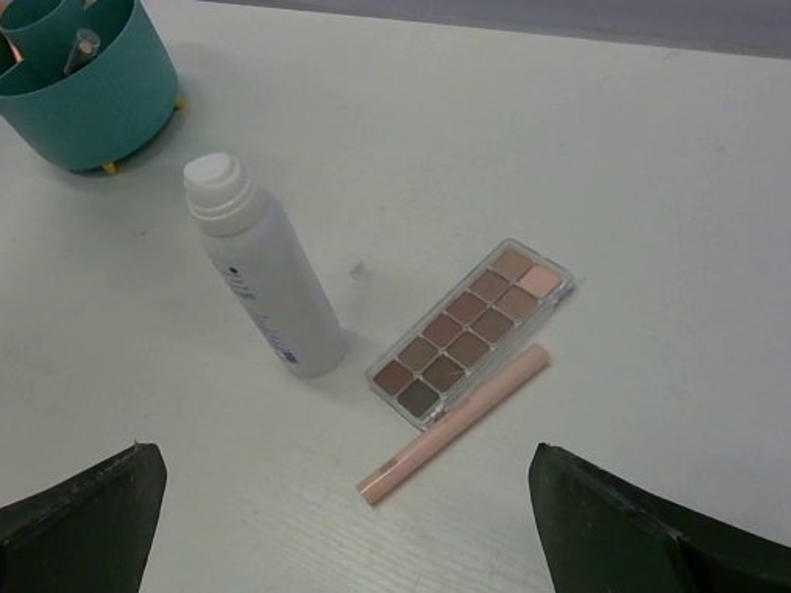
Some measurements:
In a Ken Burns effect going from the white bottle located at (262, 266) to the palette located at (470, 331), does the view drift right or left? Right
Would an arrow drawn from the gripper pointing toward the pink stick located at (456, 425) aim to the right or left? Right
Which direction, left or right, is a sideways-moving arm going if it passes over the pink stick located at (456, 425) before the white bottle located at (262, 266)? Left
